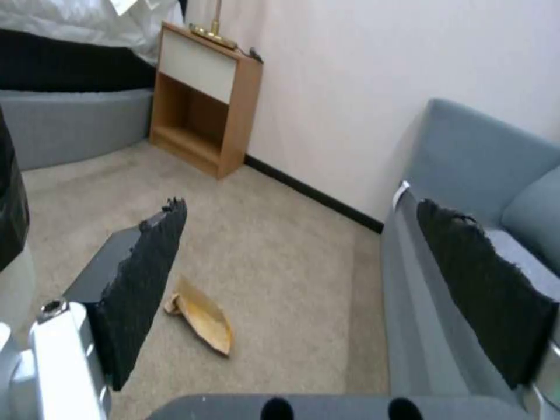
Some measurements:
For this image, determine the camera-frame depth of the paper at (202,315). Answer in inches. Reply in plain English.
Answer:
Relative to the camera, the paper at (202,315) sits at a depth of 26.0 inches.
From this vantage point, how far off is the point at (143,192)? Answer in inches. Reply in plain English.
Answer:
The distance from the camera to the point at (143,192) is 41.3 inches.
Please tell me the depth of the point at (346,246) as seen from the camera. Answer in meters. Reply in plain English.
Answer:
From the viewpoint of this photo, the point at (346,246) is 1.286 meters away.
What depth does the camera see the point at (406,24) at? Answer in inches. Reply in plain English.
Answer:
In camera coordinates, the point at (406,24) has a depth of 51.1 inches.
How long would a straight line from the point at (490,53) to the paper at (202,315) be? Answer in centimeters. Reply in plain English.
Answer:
The 3D distance between the point at (490,53) and the paper at (202,315) comes to 142.2 centimeters.
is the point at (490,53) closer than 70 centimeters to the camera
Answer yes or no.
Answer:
No.
